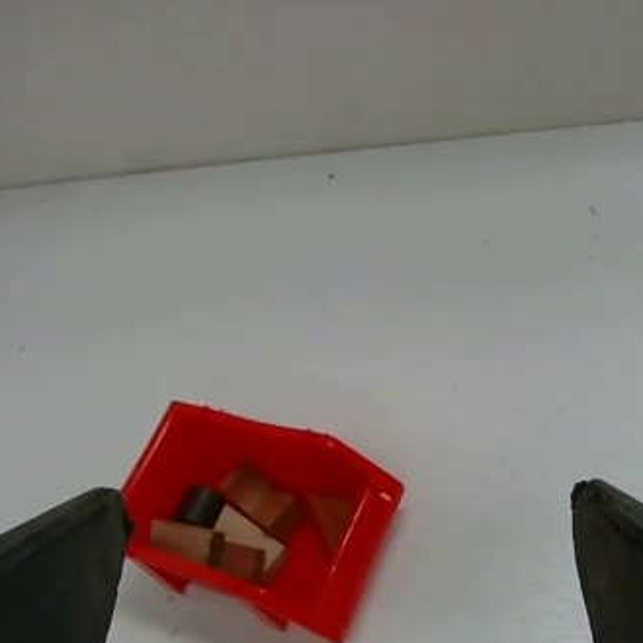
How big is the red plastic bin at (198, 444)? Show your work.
Physical size ≈ 18.2 cm
Opposite edges: (134, 469), (374, 557)
Apparent size = √((374 − 134)² + (557 − 469)²) = 256 px
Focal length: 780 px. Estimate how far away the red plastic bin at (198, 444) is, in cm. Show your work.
Distance = focal length × physical size / apparent size = 780 × 18.2 / 256 = 55.5 cm
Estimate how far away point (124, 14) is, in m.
0.71
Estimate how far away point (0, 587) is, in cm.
10.0
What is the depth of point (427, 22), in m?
0.68
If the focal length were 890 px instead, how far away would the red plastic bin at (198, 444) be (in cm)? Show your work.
Distance = focal length × physical size / apparent size = 890 × 18.2 / 256 = 63.3 cm
